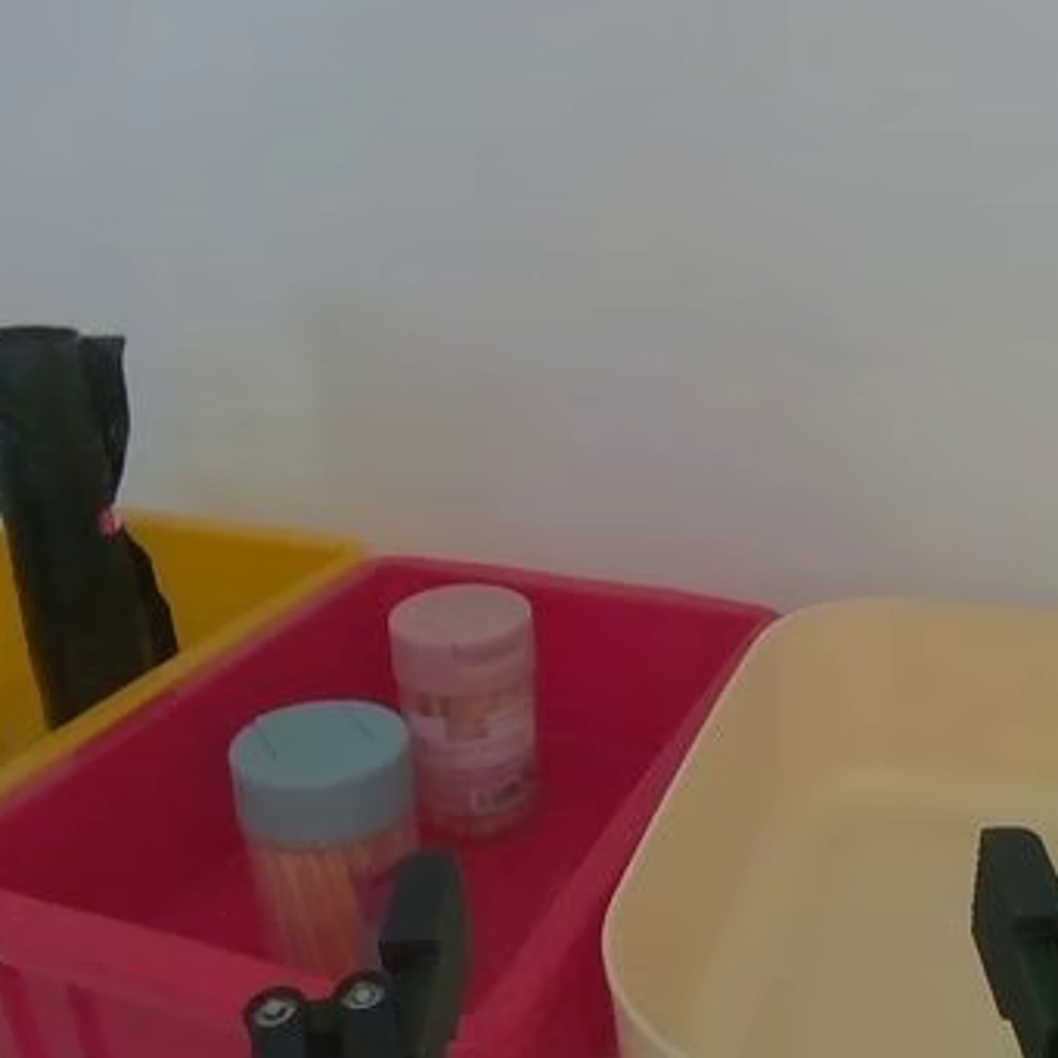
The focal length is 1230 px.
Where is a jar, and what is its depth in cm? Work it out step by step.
Pixel: (463, 640)
Edge pixels: (459, 584), (467, 835)
Span in the image = sqrt((467 - 459)^2 + (835 - 584)^2) = 251 px
Real span ≈ 8.8 cm
Depth = focal length * real span / span in the image = 1230 * 8.8 / 251 = 43.1 cm
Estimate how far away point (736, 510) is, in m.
0.510
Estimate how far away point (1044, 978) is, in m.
0.152
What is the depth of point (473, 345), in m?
0.521
